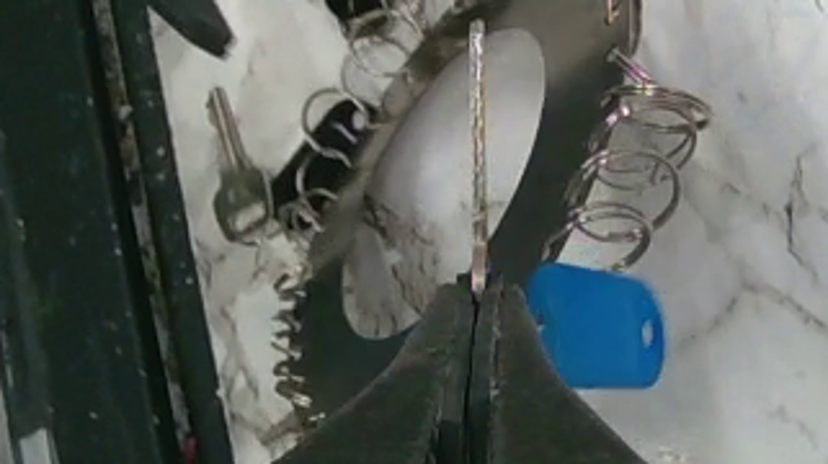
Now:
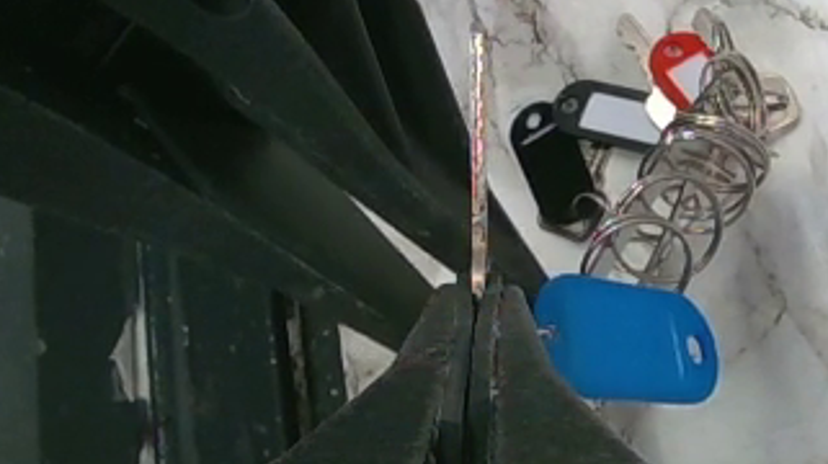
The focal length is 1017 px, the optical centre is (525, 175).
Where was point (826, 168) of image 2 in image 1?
[701, 8]
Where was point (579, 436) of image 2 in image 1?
on the gripper
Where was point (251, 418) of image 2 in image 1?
[98, 315]
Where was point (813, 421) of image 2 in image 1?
[692, 283]
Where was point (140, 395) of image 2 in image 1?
out of view
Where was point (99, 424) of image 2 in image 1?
out of view
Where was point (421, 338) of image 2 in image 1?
on the gripper
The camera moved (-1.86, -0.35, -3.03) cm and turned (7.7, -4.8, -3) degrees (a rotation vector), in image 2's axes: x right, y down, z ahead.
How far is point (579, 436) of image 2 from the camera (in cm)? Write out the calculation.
Match in image 1: it moves with the camera, so can't triangulate
Estimated depth ≈ 9.0 cm
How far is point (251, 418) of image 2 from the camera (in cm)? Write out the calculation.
Match in image 1: (98, 315)
Lens distortion: small
Corrected for the turn = (98, 315) rotated by (-7.7, 4.8, 3) degrees = (175, 430)
Shift in x = 175 - 251 = -76 px
Pixels from centre = 175 - 525 = -350 px
Depth = (focal length × move right - pixels from centre × move ahead) / shift = (1017 × (-1.86) - (-350) × (-3.03)) / (-76) = (-1891.62 - 1060.5) / (-76) = -2952.12 / (-76) = 38.8 cm
